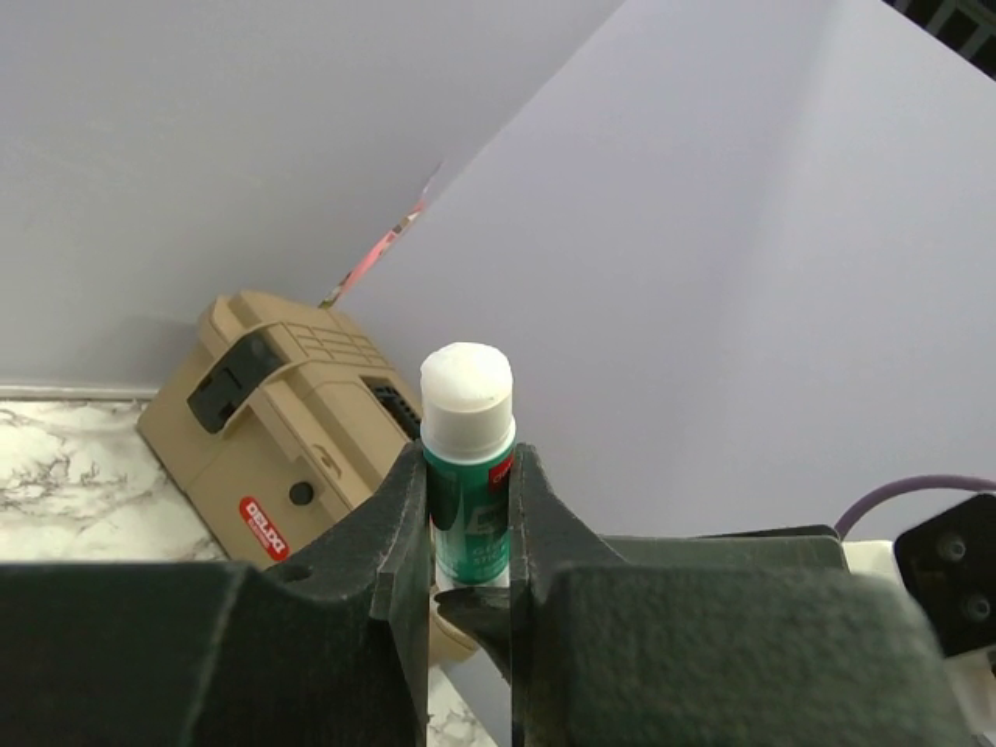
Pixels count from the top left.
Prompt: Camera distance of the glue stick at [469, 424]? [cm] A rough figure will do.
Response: 12cm.

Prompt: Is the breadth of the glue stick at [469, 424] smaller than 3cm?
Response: Yes.

